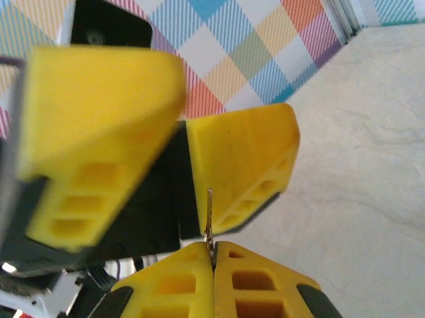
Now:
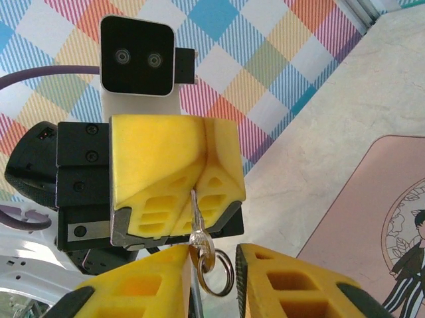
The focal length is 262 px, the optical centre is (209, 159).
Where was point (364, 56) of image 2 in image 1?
[346, 64]
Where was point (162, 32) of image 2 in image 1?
moved
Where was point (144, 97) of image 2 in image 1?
moved
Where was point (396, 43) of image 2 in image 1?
[377, 57]
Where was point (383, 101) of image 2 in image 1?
[364, 110]
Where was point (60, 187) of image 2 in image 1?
moved
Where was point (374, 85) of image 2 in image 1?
[356, 94]
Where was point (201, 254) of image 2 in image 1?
moved
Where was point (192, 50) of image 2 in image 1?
moved
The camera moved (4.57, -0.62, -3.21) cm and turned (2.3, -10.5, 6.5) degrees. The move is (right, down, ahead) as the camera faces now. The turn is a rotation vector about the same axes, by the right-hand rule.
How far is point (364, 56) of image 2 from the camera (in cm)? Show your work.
Same point in image 1: (346, 64)
Lens distortion: small
Without the rotation = (346, 64) rotated by (-2.3, 10.5, -6.5) degrees = (398, 46)
Parallax in x = 398 - 364 = 34 px
Pixels from centre = 398 - 209 = 189 px
Depth = (focal length * move right - pixels from centre * move ahead) / parallax = (262 * 4.57 - 189 * (-3.21)) / 34 = (1197.34 - (-606.69)) / 34 = 1804.03 / 34 = 53.1 cm
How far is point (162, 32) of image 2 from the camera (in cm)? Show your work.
Same point in image 1: it moved, so can't triangulate
Depth by eye ~ 15.2 cm
